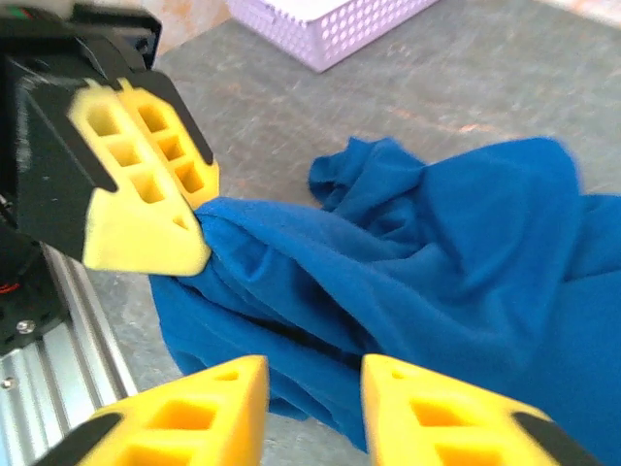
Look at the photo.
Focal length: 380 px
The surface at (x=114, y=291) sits 0.38 m from the camera.
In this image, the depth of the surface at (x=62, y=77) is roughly 0.11 m.
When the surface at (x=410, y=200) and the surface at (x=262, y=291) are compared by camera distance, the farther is the surface at (x=410, y=200).
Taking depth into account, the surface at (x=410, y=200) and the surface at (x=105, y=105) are 0.27 m apart.
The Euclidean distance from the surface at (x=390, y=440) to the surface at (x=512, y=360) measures 0.22 m.
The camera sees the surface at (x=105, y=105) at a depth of 0.12 m.
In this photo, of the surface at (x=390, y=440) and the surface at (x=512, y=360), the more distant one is the surface at (x=512, y=360).
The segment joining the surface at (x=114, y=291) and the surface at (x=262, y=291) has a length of 0.31 m.
